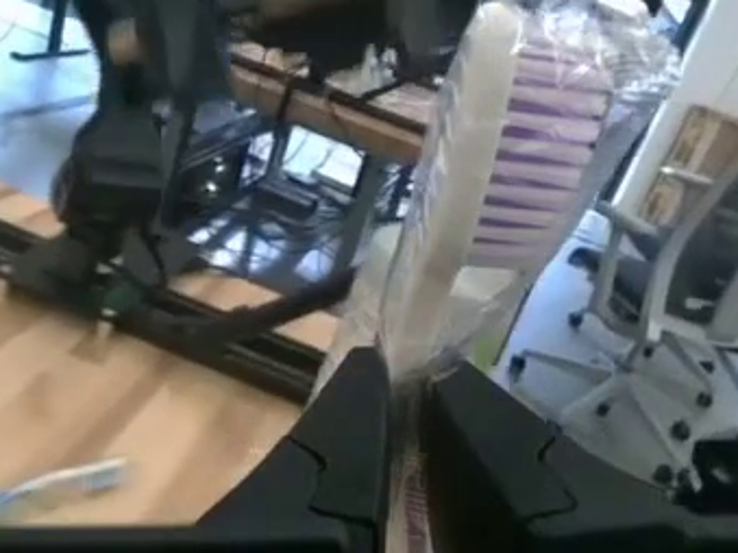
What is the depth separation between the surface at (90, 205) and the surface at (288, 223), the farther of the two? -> 224.0 cm
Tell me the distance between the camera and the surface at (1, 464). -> 46.8 cm
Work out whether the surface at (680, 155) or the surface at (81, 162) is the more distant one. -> The surface at (680, 155)
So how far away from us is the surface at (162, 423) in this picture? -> 56.0 cm
